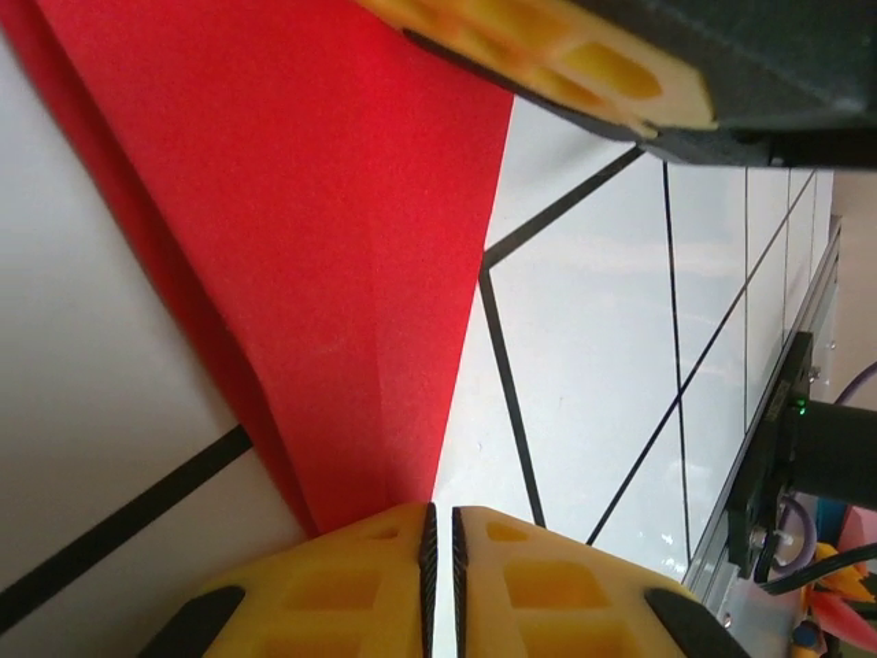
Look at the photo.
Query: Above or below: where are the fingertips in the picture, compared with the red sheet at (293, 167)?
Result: below
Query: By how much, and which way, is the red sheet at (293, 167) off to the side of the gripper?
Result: 0.8 inches to the left
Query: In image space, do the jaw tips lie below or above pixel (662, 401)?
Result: below
